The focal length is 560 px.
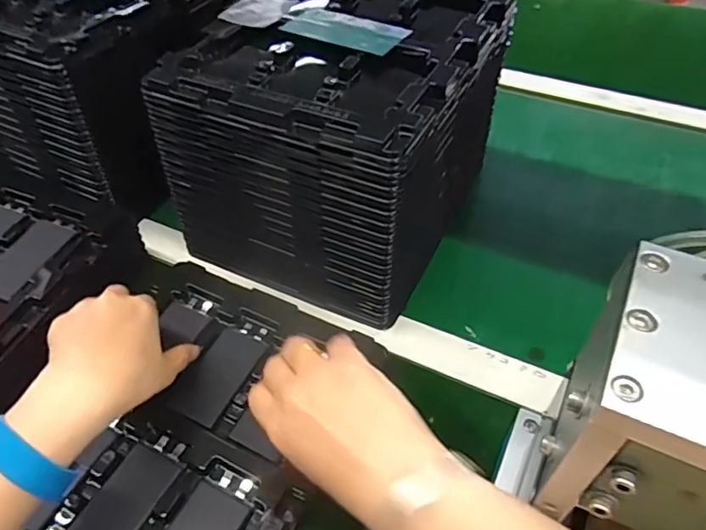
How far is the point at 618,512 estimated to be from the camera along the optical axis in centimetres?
21.4

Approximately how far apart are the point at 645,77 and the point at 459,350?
706 mm

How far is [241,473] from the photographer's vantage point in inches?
15.46

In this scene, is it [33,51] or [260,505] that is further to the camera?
[33,51]

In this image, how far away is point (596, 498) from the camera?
219 mm

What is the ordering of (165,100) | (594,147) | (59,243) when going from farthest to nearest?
(594,147)
(59,243)
(165,100)

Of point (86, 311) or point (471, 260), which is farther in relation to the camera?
point (471, 260)

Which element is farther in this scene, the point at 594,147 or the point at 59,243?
the point at 594,147

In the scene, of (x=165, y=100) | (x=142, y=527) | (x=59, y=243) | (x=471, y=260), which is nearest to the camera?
(x=142, y=527)

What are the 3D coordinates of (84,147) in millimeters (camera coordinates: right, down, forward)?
(-242, -106, 497)

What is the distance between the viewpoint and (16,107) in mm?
502

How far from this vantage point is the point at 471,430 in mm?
425

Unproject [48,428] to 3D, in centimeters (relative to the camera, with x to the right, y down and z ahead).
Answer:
(-17.6, 9.4, 31.3)

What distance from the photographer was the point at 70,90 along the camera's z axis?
460 mm

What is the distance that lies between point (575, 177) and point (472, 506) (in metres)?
0.506

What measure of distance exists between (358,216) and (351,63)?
12.6 centimetres

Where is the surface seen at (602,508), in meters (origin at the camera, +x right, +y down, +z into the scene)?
(0.094, 0.092, 0.216)

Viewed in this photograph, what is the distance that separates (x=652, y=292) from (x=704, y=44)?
0.893 m

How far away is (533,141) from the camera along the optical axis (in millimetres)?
693

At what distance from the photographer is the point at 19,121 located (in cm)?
51.0

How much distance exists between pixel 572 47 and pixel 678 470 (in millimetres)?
911

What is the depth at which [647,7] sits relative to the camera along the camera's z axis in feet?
3.001

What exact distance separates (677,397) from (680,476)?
0.032 m
